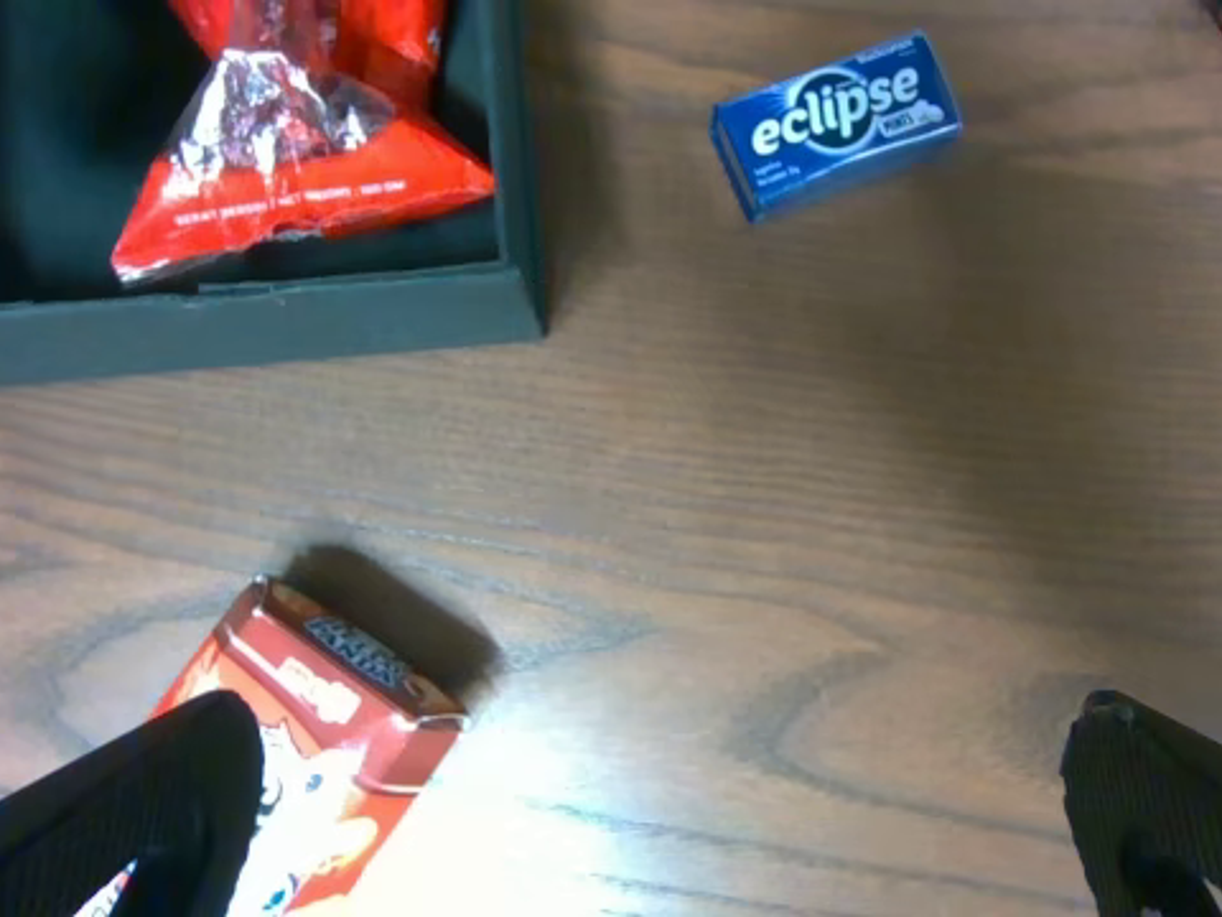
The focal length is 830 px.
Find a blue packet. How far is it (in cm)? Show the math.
Pixel: (846, 123)
Edges: (726, 166), (948, 85)
Span in pixels = √((948 − 726)² + (166 − 85)²) = 236 px
Real span ≈ 7.9 cm
Depth = focal length × real span / span in pixels = 830 × 7.9 / 236 = 27.8 cm
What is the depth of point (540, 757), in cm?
27.0
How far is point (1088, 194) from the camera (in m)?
0.300
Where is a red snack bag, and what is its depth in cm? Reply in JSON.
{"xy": [296, 161], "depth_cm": 23.0}
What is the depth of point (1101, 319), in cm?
29.6
